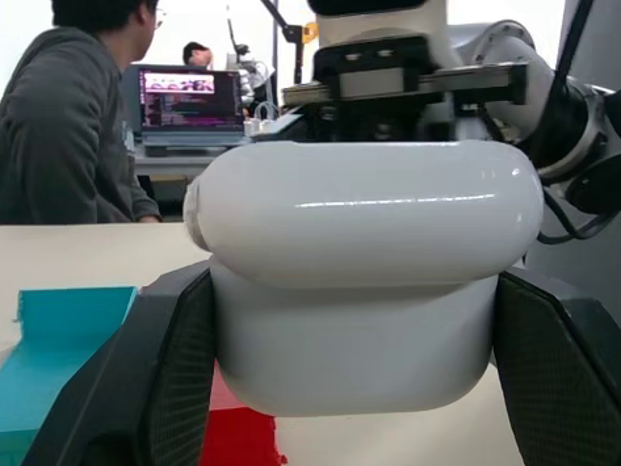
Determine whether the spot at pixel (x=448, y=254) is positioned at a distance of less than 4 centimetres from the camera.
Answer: no
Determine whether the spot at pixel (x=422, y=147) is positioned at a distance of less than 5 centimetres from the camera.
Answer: no
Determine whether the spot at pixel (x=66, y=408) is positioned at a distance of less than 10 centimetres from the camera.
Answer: yes
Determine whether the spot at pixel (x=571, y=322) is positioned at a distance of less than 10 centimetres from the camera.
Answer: yes
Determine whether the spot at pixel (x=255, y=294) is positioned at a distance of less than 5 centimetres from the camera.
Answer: no
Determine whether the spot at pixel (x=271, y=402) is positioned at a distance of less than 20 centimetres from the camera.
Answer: yes
